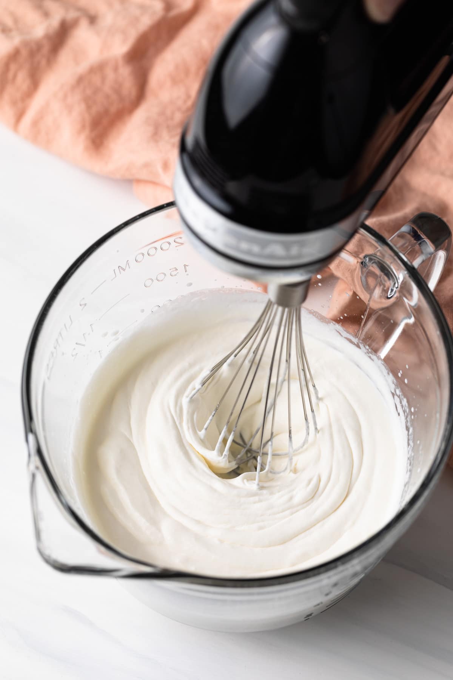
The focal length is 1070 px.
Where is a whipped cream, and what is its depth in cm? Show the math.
Pixel: (197, 483)
Endpoints: (75, 431), (407, 464)
Size in the image = sqrt((407 - 75)^2 + (464 - 431)^2) = 334 px
True size: about 16.3 cm
Distance from the camera = focal length * true size / size in the image = 1070 * 16.3 / 334 = 52.2 cm
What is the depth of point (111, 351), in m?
0.557
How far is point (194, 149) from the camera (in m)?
0.368
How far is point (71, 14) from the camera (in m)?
0.662
